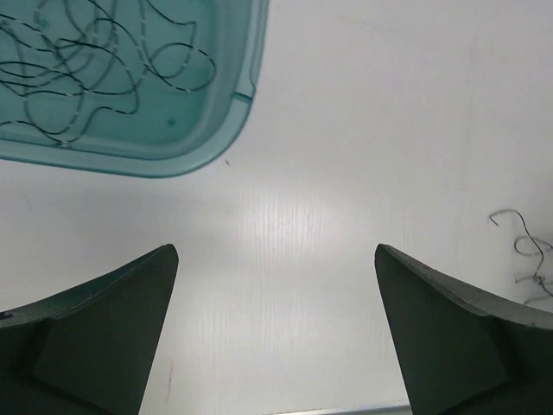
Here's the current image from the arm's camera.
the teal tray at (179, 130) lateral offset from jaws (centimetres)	9.7 left
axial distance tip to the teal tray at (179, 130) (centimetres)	19.5
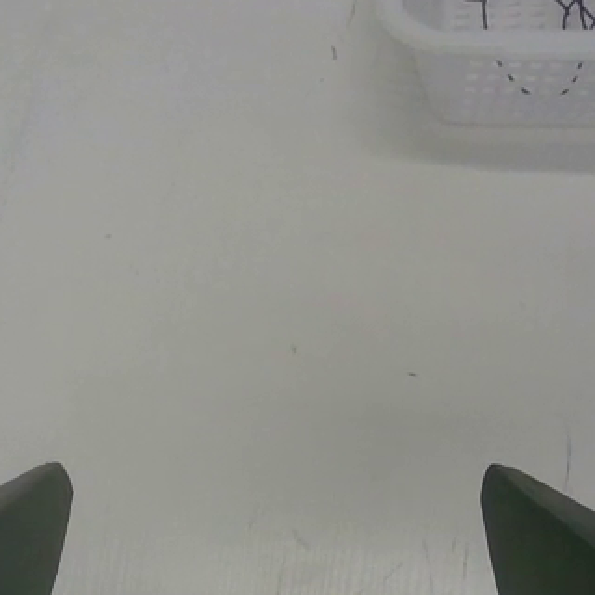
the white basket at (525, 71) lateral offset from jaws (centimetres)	13.7 right
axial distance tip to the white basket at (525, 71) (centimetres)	30.5
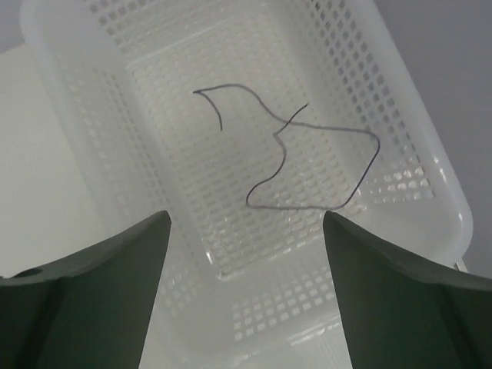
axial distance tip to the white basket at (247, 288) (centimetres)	3.0
